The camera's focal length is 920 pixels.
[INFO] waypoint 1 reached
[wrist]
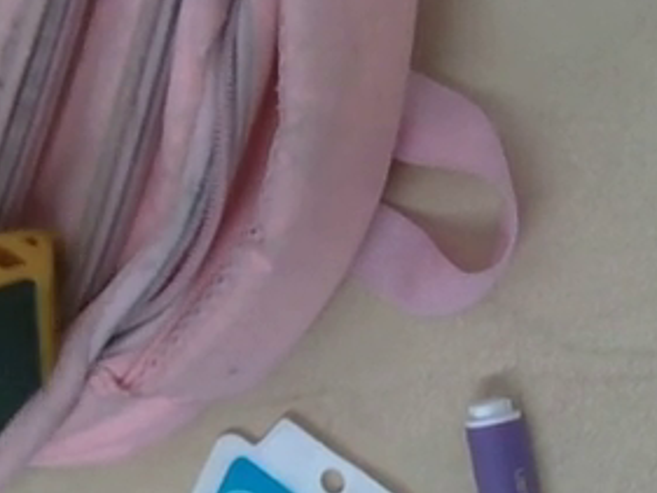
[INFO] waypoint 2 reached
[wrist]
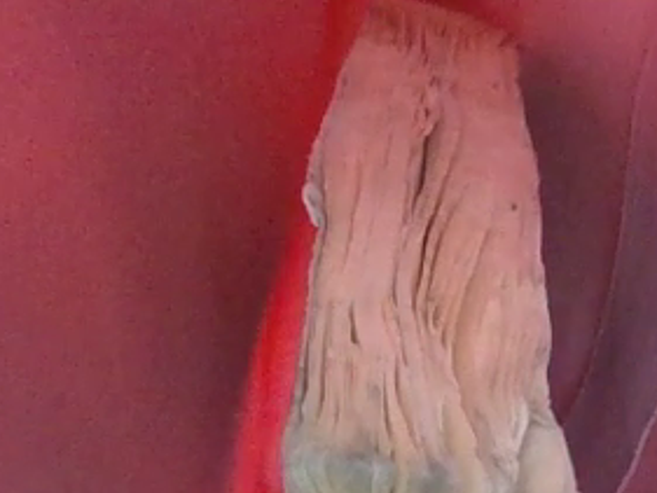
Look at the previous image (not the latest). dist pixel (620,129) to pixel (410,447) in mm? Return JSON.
{"answer_mm": 105}

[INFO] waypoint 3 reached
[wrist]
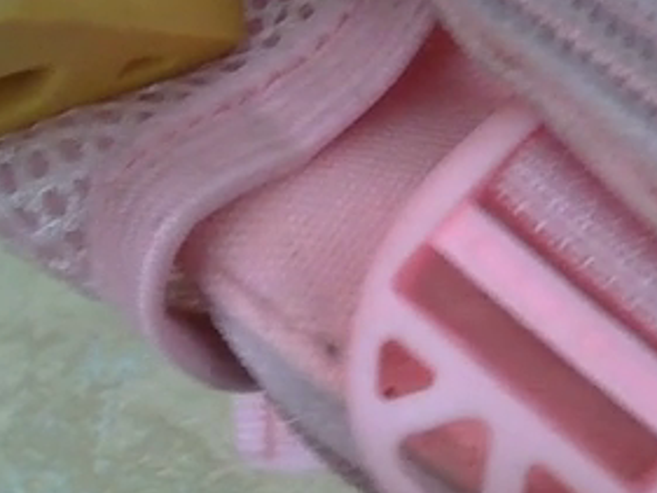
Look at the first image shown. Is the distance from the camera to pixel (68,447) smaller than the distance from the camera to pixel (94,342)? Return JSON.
{"answer": false}

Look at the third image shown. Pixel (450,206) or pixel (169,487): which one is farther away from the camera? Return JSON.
{"answer": "pixel (169,487)"}

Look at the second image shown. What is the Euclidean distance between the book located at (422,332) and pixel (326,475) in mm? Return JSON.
{"answer_mm": 15}

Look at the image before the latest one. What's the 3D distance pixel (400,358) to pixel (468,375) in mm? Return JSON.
{"answer_mm": 6}

